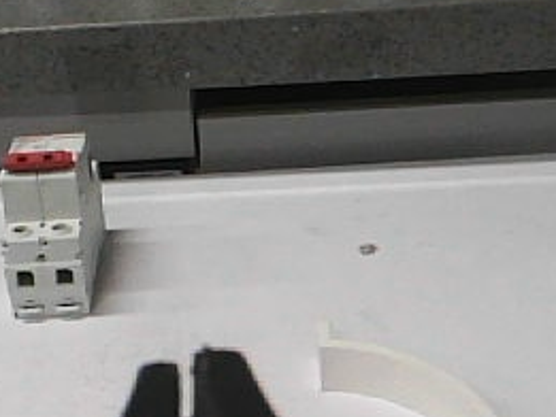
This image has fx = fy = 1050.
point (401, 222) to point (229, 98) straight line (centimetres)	12.5
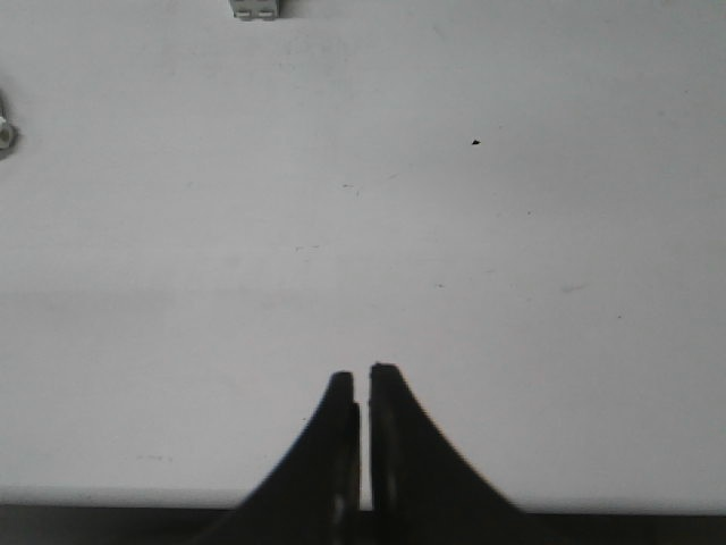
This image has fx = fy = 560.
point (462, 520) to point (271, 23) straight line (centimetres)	44.2
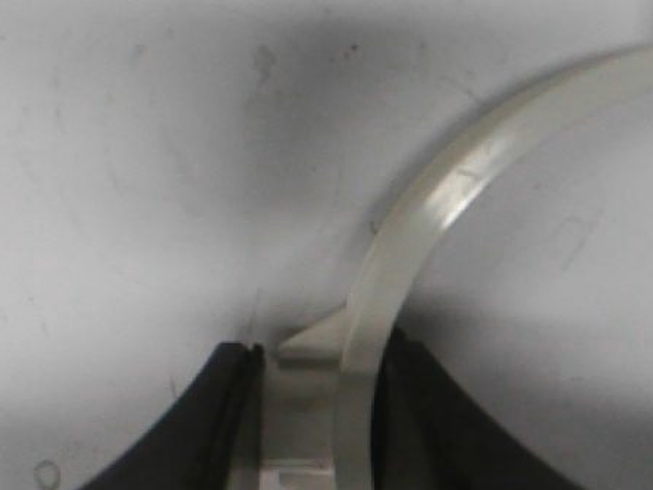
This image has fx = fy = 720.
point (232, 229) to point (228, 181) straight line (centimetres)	0.9
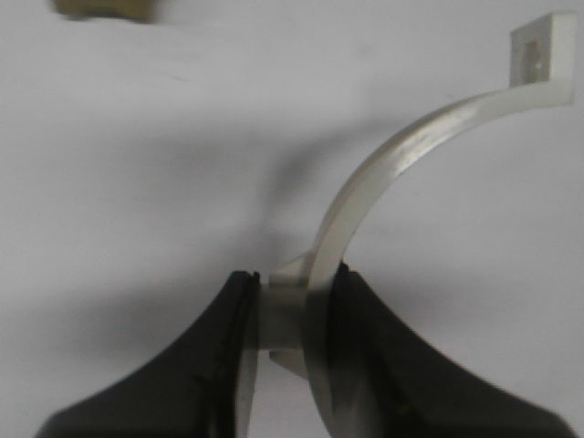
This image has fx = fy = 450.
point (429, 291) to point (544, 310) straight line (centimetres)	6.5
